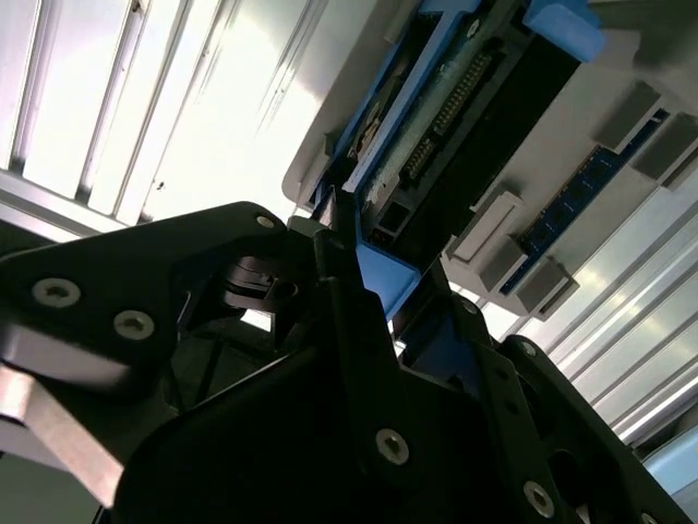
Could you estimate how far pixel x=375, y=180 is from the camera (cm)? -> 13.7 centimeters
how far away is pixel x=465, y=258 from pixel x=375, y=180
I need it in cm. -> 16.7 centimeters
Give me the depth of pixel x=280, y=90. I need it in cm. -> 24.7 centimeters
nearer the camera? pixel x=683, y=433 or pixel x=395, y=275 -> Pixel x=395, y=275
